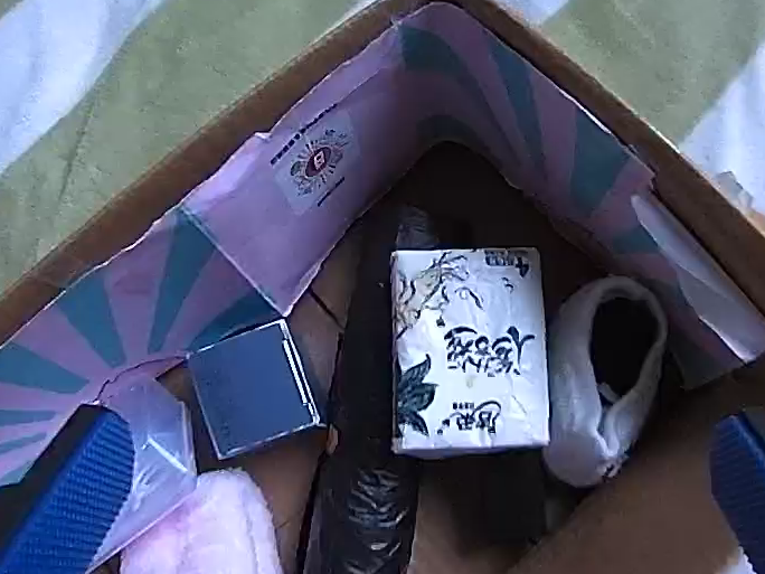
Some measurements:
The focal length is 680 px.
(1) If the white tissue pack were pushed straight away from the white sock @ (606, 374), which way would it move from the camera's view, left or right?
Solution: left
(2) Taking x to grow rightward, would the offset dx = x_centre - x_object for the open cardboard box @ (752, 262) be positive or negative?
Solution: negative
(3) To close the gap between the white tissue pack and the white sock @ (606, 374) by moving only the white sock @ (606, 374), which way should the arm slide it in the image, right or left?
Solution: left
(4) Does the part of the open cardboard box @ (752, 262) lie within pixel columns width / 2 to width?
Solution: yes
